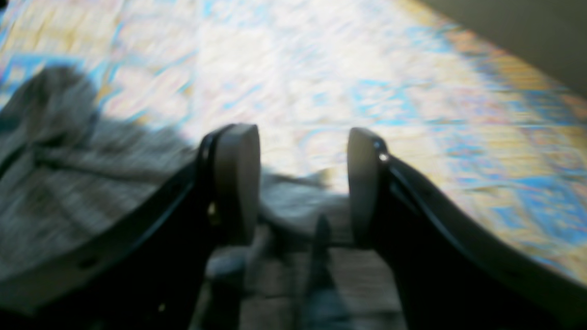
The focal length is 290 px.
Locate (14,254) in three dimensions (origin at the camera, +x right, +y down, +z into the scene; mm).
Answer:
(-172, 55, 175)

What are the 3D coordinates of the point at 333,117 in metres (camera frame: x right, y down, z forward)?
(0.045, -0.054, 0.321)

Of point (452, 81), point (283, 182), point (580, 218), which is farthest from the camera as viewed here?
point (452, 81)

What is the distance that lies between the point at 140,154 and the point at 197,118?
62 mm

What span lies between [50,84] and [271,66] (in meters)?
0.212

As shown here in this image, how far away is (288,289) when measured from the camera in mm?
183

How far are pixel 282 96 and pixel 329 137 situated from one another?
70 millimetres

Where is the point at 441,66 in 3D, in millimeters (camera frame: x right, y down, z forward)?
(240, -159, 457)

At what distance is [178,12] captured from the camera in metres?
0.354

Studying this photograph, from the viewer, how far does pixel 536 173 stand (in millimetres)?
363

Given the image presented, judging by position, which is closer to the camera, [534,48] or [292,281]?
[292,281]

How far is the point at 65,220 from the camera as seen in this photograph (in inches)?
7.51

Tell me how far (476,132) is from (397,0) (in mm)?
350

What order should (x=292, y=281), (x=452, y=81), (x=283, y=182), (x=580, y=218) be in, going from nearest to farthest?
1. (x=292, y=281)
2. (x=283, y=182)
3. (x=580, y=218)
4. (x=452, y=81)

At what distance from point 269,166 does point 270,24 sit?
0.237 meters

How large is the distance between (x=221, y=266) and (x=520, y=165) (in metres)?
0.393

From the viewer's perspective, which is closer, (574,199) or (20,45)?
(20,45)

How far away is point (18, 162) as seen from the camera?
203 mm

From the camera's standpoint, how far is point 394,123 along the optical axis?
343mm

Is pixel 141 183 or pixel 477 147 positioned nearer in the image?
pixel 141 183

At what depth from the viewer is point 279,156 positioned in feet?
0.886

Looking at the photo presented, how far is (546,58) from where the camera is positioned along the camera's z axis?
1.769ft

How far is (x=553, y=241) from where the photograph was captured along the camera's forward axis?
0.300 m
